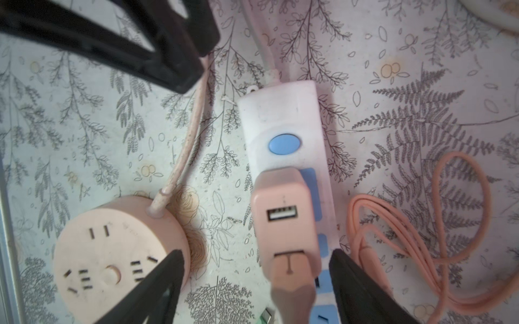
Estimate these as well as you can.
(1) If you average the pixel positions of the round pink socket seen at (x=118, y=252) and the white power strip seen at (x=278, y=112), is the result to the right or left of the round pink socket seen at (x=118, y=252)?
Solution: right
(2) If the round pink socket seen at (x=118, y=252) were removed, would the number of items to the right of the gripper, from the camera's view, go down?
Solution: no
(3) When handing tools across in bottom-to-top image order, which of the white power strip seen at (x=278, y=112) or the pink plug seen at (x=283, y=201) passes over last?
Solution: the white power strip
(4) Using the usual image convention with the origin at the top-left corner, which has a greater row index: the white power strip seen at (x=278, y=112) or the round pink socket seen at (x=118, y=252)?
Solution: the round pink socket
